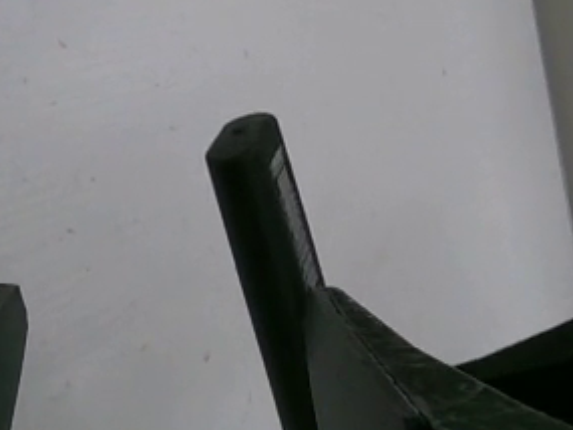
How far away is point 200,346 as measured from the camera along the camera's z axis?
1.015 feet

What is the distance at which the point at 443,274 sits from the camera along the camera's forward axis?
485 mm

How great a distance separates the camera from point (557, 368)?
185 millimetres

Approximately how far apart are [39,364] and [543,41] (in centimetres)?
58.3

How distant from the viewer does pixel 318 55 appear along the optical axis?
0.389m

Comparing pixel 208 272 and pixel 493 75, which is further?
pixel 493 75

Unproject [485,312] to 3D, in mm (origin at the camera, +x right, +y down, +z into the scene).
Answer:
(128, 64, 530)

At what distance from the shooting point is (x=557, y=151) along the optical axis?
26.06 inches

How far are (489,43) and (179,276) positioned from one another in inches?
13.72

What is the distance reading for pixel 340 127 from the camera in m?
0.402

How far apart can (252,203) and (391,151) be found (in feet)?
0.967

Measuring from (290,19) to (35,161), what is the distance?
165 mm

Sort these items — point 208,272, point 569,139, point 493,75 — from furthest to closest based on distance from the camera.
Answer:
1. point 569,139
2. point 493,75
3. point 208,272

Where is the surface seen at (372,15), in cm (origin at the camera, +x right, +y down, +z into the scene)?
(4.6, -10.9, 43.6)

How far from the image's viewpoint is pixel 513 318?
0.568 m

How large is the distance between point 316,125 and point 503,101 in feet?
0.792

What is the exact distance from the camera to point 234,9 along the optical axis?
33.9cm

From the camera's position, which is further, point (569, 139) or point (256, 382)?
point (569, 139)

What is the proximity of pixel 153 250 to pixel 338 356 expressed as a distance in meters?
0.185

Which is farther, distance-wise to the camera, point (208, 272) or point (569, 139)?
point (569, 139)

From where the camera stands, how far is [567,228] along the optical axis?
67.5 cm

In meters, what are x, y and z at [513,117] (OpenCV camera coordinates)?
(0.162, -0.070, 0.591)

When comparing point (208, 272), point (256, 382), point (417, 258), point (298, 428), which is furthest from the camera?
point (417, 258)
